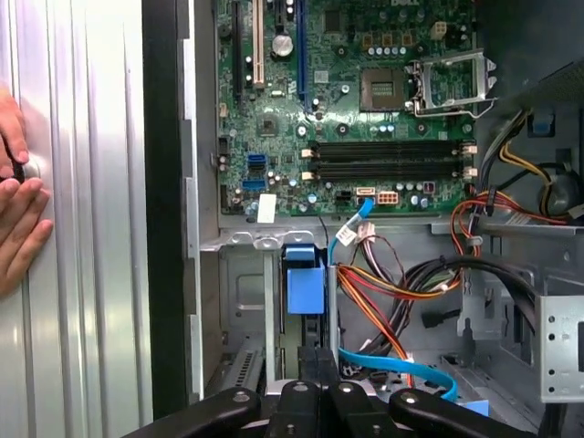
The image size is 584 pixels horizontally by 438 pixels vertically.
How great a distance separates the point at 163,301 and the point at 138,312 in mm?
209

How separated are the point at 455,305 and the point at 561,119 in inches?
8.25

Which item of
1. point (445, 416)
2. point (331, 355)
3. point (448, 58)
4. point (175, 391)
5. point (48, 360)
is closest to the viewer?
point (445, 416)

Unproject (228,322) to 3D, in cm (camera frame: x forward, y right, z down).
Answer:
(36.7, -6.5, 10.1)

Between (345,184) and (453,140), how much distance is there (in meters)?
0.109

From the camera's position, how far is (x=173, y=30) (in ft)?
0.632

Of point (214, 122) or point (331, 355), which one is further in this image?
point (214, 122)

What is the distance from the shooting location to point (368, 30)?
0.344 meters

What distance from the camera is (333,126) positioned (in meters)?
0.347

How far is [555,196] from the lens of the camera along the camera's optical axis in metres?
0.350

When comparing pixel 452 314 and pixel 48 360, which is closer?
pixel 452 314

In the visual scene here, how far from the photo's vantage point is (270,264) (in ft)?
0.697

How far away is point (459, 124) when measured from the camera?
344mm

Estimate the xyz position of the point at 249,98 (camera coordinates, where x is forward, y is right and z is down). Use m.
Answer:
(0.347, -0.041, -0.121)

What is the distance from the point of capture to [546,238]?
24.5 cm

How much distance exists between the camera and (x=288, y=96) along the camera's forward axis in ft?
1.142

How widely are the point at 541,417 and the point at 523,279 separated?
0.100 m

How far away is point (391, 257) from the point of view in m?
0.360

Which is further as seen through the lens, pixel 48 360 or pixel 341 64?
pixel 48 360

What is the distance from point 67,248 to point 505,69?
0.452 meters

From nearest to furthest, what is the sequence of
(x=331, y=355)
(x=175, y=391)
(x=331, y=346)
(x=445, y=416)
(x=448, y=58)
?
(x=445, y=416) → (x=331, y=355) → (x=175, y=391) → (x=331, y=346) → (x=448, y=58)

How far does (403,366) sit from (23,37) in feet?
1.556

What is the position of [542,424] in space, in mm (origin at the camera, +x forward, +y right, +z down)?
(227, 159, 128)
